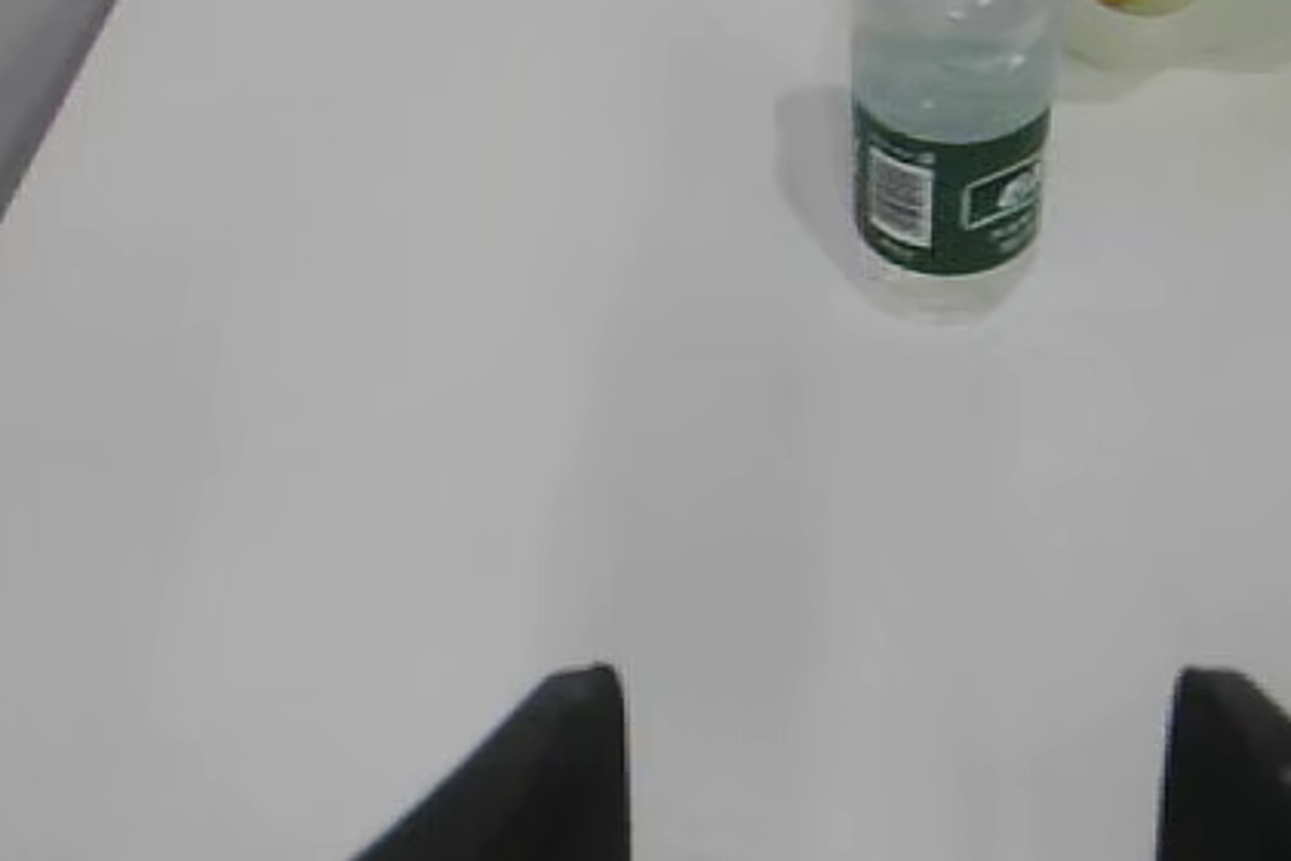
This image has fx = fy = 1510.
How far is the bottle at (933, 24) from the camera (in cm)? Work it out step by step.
True size ~ 5.4 cm
Edges: (856, 24), (1055, 24)
Apparent size = 1055 - 856 = 199 px
Depth = focal length * true size / apparent size = 1510 * 5.4 / 199 = 41.0 cm
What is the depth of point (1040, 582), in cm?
41.2
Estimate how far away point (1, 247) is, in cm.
50.0
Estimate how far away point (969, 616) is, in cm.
40.5
